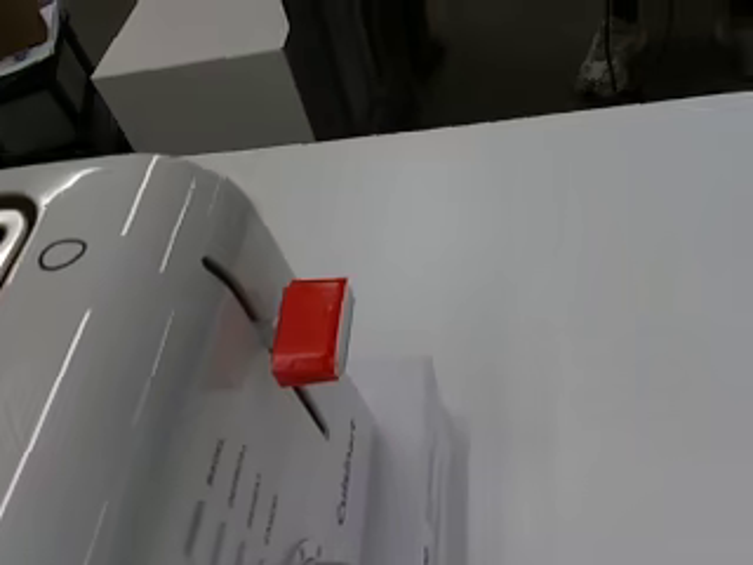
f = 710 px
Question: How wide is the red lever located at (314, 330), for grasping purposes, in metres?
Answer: Somewhere near 0.022 m.

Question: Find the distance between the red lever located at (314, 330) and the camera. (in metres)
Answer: About 0.218 m from the camera.

